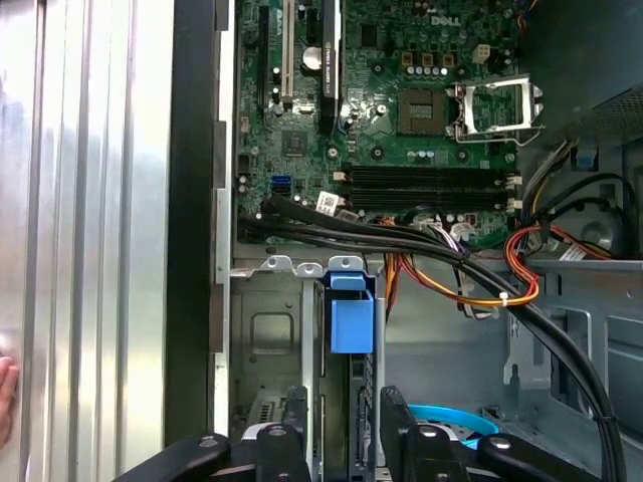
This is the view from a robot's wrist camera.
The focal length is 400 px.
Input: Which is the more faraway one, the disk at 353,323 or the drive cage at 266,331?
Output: drive cage
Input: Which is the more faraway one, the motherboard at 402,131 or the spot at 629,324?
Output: motherboard at 402,131
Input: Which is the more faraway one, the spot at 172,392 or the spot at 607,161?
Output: spot at 607,161
